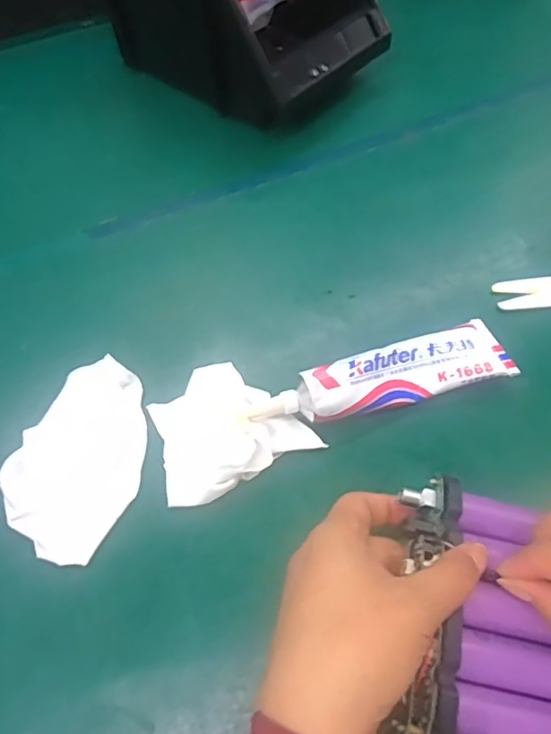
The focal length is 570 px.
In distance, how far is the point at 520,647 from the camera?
10.08 inches

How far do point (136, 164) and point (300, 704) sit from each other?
1.491 ft

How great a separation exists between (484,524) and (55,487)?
239 mm

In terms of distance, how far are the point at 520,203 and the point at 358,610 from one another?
1.210 ft

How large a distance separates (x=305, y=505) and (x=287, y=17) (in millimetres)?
524

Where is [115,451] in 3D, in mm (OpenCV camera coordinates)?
(-99, 52, 354)

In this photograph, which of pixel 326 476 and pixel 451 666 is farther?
pixel 326 476

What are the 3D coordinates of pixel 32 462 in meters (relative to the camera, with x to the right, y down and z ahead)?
(-0.145, 0.057, 0.343)

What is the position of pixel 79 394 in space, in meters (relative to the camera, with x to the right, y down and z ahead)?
(-0.128, 0.018, 0.372)

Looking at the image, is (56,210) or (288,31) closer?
(56,210)

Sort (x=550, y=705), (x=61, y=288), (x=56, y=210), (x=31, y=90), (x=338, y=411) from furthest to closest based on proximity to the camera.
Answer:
(x=31, y=90), (x=56, y=210), (x=61, y=288), (x=338, y=411), (x=550, y=705)

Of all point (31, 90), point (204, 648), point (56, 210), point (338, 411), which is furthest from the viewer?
point (31, 90)

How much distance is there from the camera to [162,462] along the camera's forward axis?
34.9cm

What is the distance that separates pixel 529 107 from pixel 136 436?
455 millimetres

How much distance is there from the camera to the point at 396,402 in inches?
14.02

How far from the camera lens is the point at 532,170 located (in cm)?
48.1

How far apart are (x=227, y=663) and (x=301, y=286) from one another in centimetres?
25.2

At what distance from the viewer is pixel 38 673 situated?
292 mm

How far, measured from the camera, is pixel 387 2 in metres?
0.620

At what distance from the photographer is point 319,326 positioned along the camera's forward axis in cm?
40.0

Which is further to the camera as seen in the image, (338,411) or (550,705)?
(338,411)

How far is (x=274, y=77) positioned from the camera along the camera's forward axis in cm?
46.6

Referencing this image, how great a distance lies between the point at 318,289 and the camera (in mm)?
422
